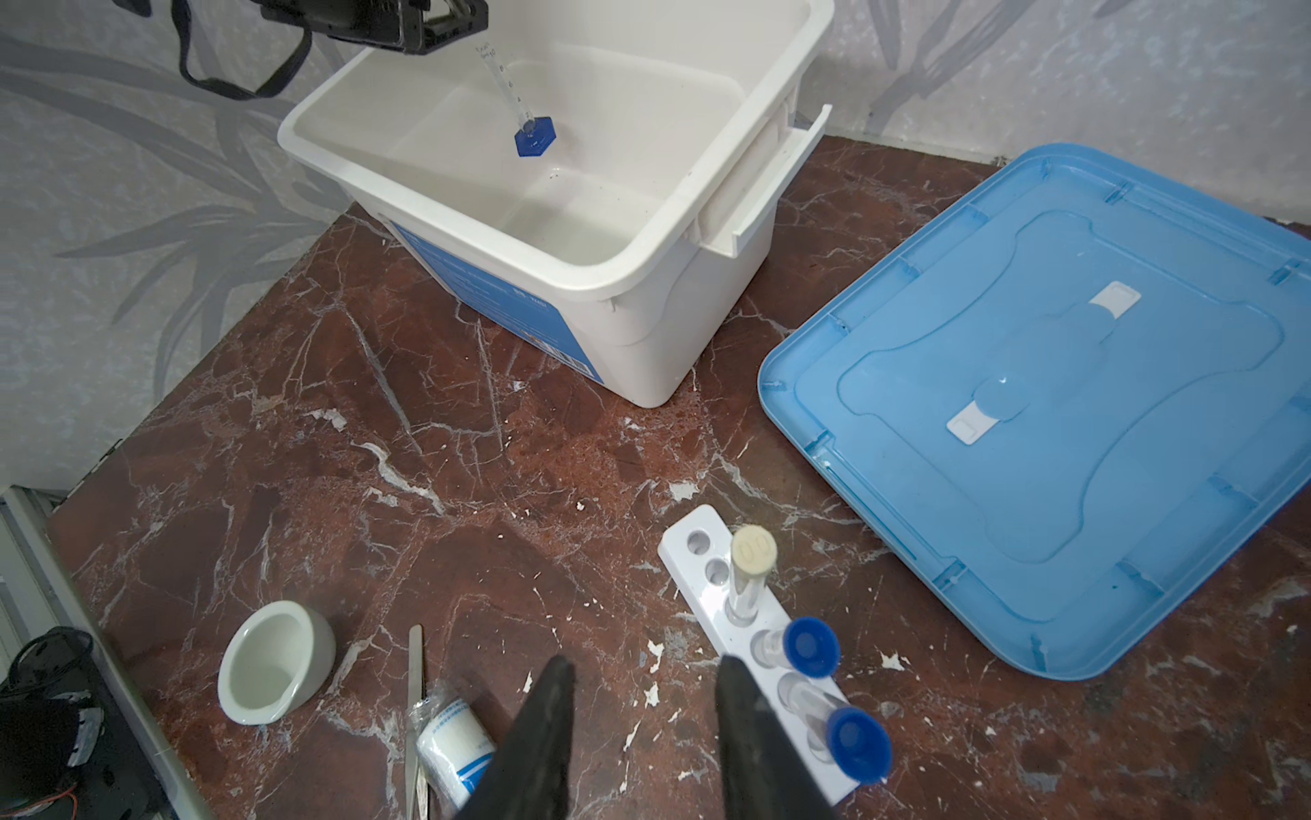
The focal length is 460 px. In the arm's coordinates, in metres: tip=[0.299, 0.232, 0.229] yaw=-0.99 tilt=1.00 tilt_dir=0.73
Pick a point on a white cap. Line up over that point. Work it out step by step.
White cap: at (753, 542)
Where the gripper would land: (715, 685)
Gap right in the picture ≈ 0.028 m
Gap up in the picture ≈ 0.038 m
Picture right, in the arm's axes = (cos(yaw), sin(yaw)) = (cos(-0.99), sin(-0.99)) = (0.549, -0.836)
Picture up, in the arm's axes = (-sin(yaw), cos(yaw)) = (0.836, 0.549)
Move = gap right × picture right + gap up × picture up = 0.028 × (0.549, -0.836) + 0.038 × (0.836, 0.549) = (0.047, -0.003) m
Goal = tip + move = (0.299, 0.232) + (0.047, -0.003) = (0.346, 0.229) m
Distance to move = √(0.047² + (-0.003)²) = 0.047 m
Lined up to begin with (within 0.02 m)? 0.047 ≥ 0.02, so no
